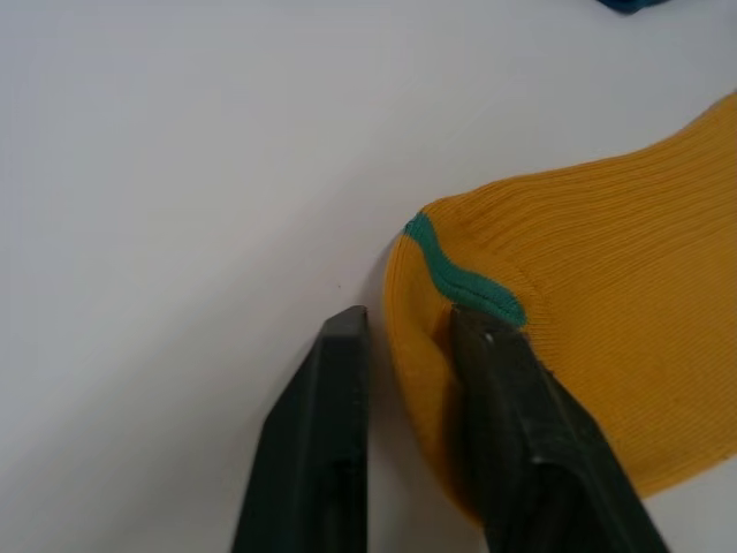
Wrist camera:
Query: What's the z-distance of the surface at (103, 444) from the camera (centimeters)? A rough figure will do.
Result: 8 cm
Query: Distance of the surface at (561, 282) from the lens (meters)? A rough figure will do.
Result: 0.11 m
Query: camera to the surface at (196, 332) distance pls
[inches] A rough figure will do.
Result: 4 in
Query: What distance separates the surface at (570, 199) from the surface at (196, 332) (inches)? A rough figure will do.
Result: 4 in
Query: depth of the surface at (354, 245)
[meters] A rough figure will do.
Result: 0.11 m
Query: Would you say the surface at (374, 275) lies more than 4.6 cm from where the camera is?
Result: yes
